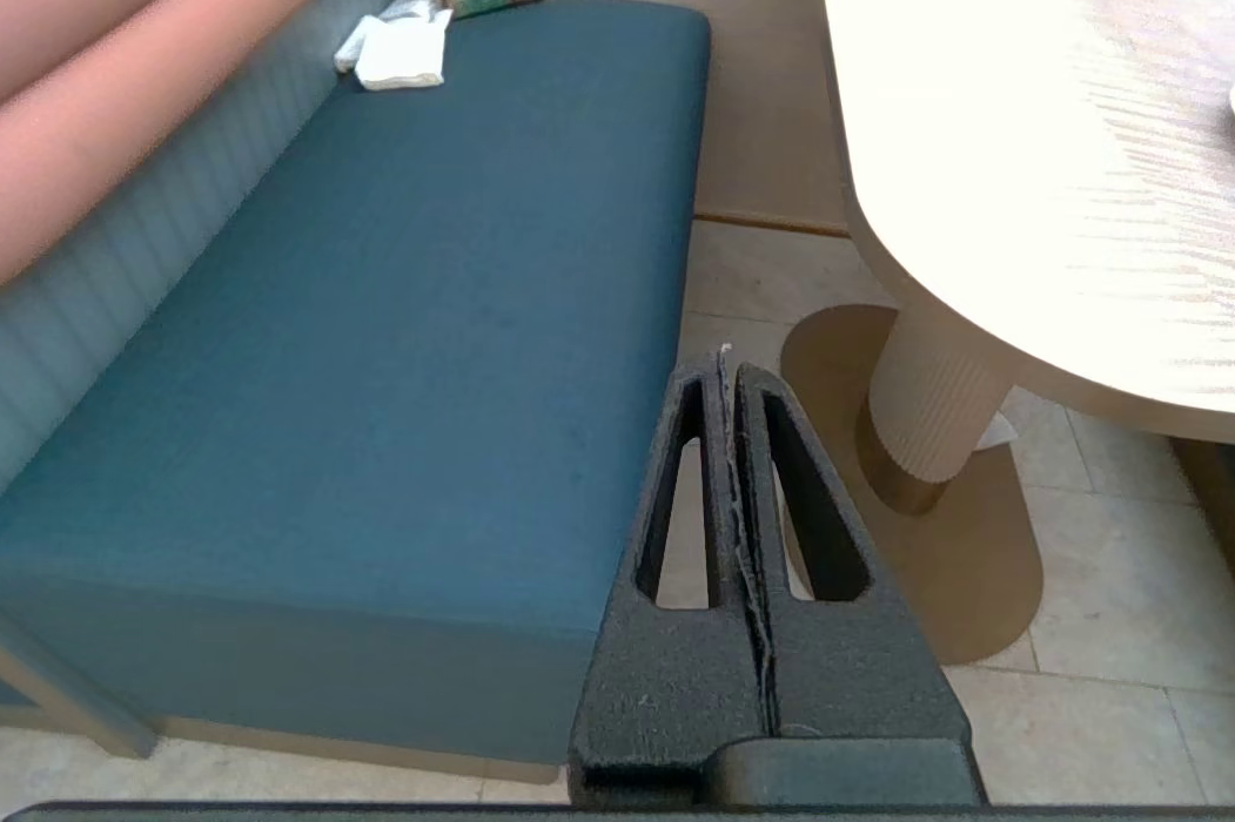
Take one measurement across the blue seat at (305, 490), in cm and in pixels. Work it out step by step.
True span ≈ 83.0 cm
Opposite edges: (243, 725), (411, 91)
Span in pixels = √((411 - 243)² + (725 - 91)²) = 656 px
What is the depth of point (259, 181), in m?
0.926
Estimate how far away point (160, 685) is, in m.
0.748
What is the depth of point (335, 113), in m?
1.037
